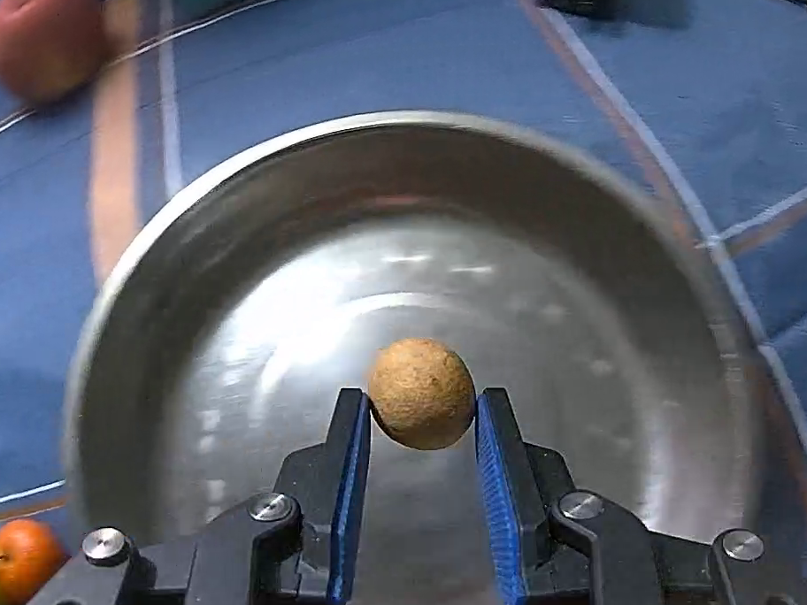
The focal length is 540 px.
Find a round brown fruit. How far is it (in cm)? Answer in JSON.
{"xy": [420, 386], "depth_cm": 10.8}
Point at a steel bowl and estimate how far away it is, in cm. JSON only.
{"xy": [332, 242], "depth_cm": 20.6}
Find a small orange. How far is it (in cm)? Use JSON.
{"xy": [27, 554], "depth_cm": 14.4}
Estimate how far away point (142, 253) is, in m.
0.178
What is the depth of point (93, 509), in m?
0.147
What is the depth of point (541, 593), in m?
0.062
